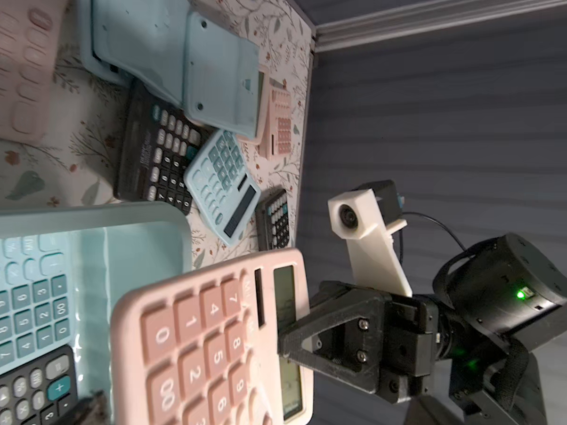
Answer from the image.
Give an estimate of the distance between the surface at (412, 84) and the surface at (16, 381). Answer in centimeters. 79.8
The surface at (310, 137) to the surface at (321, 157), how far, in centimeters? 5.9
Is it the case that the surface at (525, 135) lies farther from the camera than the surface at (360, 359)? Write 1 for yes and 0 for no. 1
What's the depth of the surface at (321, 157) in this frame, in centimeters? 82.1
